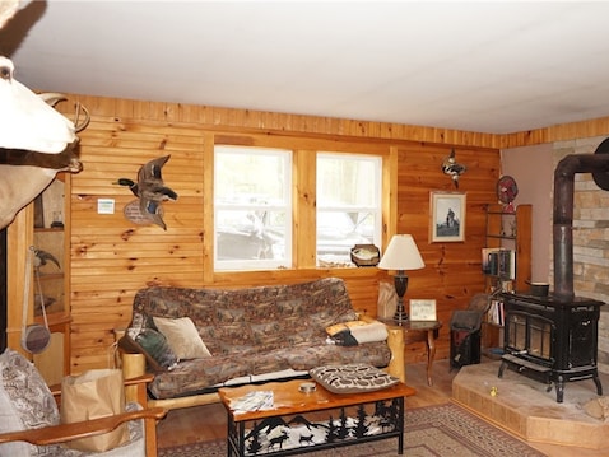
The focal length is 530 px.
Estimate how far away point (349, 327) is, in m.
4.379
